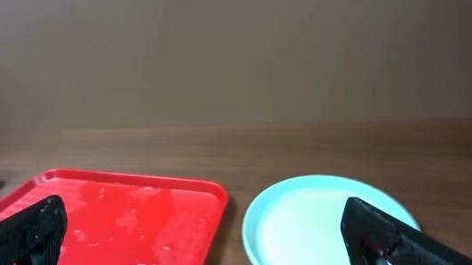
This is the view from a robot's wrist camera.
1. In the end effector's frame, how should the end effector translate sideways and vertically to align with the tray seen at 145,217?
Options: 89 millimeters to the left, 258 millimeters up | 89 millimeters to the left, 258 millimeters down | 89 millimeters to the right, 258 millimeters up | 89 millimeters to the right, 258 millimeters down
89 millimeters to the left, 258 millimeters down
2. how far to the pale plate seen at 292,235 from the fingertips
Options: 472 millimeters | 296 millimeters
296 millimeters
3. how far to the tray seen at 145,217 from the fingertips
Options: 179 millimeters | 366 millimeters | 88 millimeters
366 millimeters
